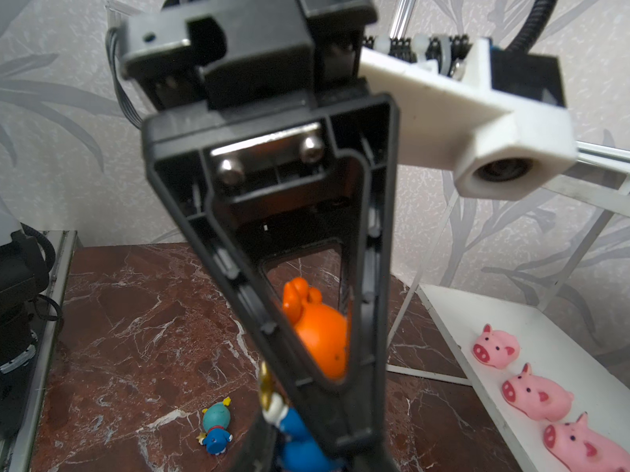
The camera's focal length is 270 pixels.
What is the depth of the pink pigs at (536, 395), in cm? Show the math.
Actual size ≈ 3.4 cm
Opposite edges: (525, 413), (548, 379)
Apparent size = sqrt((548 - 525)^2 + (413 - 379)^2) = 41 px
Depth = focal length * actual size / apparent size = 270 * 3.4 / 41 = 22.4 cm
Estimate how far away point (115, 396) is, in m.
0.314
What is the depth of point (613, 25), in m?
0.439
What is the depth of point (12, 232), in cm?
25.7
